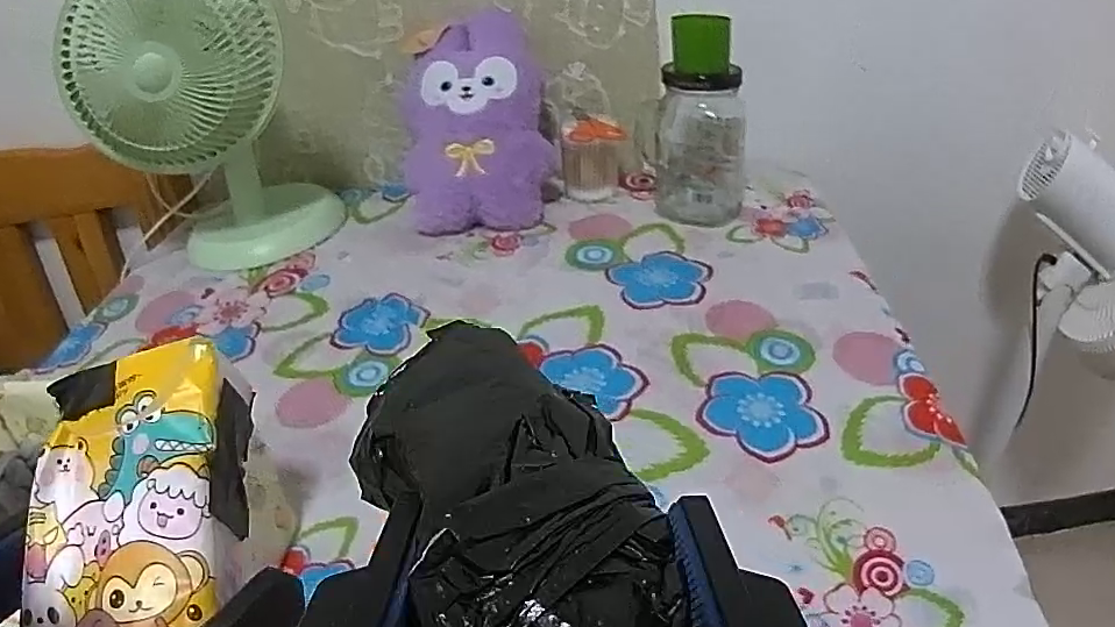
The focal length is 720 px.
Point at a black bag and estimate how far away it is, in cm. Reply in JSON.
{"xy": [547, 600], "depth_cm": 9.3}
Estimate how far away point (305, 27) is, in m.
0.690
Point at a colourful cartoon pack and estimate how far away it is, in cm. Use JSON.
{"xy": [140, 484], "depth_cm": 12.4}
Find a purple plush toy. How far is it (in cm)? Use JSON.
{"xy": [476, 164], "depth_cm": 62.9}
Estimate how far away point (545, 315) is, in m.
0.531
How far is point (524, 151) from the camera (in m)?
0.639
